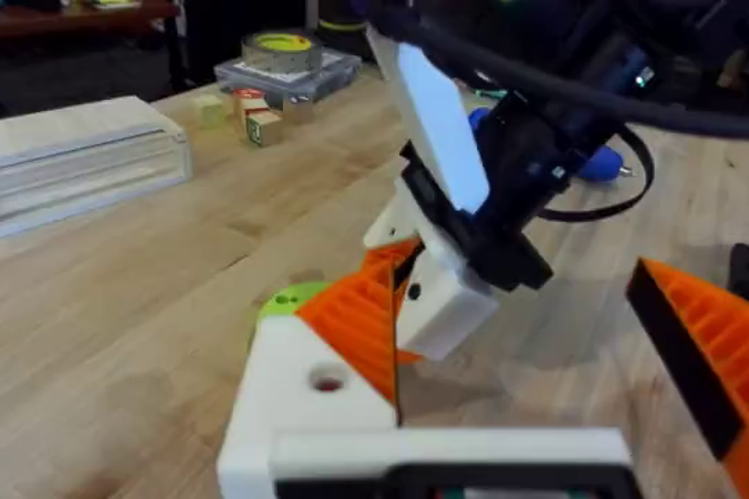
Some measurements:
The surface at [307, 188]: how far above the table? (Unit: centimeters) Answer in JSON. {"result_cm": 0.0}
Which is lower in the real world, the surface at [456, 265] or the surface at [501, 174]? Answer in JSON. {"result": "surface at [456, 265]"}
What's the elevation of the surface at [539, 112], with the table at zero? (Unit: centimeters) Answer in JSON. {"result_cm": 19.3}
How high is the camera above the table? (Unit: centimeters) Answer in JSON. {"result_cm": 28.1}
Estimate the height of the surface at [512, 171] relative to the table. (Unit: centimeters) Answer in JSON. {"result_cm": 16.6}
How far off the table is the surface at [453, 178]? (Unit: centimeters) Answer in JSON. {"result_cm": 16.9}
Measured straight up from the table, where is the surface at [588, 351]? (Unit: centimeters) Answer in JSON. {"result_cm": 0.0}
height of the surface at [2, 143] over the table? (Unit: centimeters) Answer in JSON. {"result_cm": 5.3}
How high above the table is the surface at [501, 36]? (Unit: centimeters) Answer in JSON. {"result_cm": 22.4}
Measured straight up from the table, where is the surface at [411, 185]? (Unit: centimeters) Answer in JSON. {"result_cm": 13.9}
